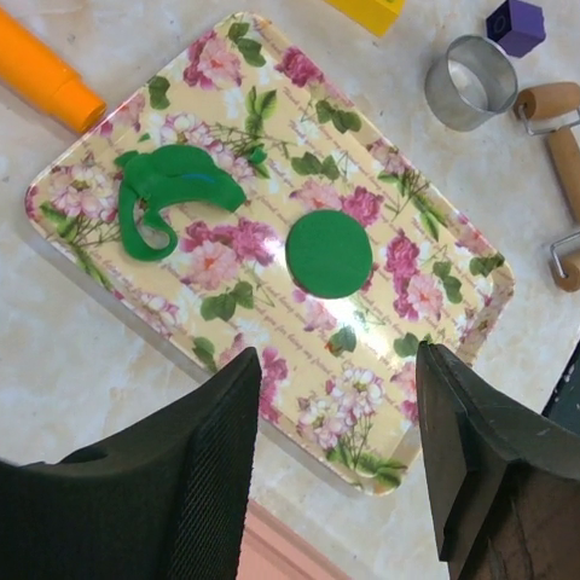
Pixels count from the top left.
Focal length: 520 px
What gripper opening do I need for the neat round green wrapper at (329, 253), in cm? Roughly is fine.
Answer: 6 cm
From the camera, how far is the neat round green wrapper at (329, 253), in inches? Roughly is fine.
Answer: 14 in
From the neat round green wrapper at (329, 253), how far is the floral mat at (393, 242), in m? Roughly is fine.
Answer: 0.06 m
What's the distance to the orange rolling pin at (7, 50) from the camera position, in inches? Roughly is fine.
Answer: 11 in
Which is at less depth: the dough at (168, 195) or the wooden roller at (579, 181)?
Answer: The dough
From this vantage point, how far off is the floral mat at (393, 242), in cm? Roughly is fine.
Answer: 39 cm
